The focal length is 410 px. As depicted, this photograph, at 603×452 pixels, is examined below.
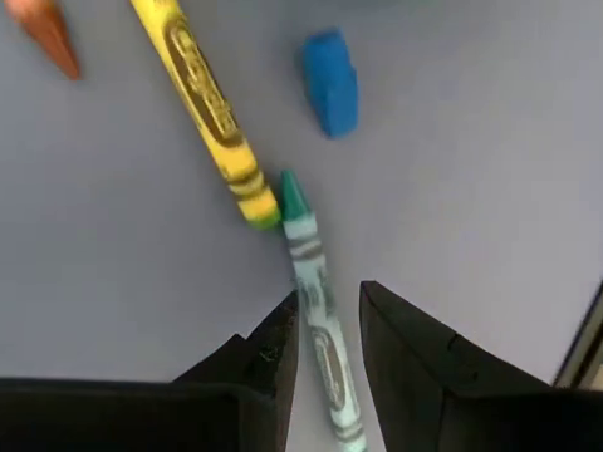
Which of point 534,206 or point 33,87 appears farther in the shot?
point 534,206

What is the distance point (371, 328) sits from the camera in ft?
0.294

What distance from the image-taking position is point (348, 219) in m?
0.115

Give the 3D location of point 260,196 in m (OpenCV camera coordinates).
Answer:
(-0.010, -0.007, 0.097)

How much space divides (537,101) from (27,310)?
0.152 metres

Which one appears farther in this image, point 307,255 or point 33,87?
point 307,255

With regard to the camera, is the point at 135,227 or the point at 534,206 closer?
the point at 135,227

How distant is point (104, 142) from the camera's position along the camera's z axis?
8.9 cm

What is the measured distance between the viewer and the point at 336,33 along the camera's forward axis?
0.091m

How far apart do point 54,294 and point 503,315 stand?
0.140m

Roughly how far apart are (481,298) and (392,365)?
0.247 feet

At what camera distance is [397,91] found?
0.363 feet

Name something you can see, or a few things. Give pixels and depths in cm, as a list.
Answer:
- yellow crayon (205, 107): 8.8 cm
- green crayon (318, 329): 11.2 cm

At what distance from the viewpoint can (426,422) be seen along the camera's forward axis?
6.4cm

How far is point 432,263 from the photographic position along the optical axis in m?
0.128

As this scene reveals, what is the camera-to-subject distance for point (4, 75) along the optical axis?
0.080 meters

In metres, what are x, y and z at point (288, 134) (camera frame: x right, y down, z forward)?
(-0.003, -0.023, 0.103)

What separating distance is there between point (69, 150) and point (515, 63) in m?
0.122
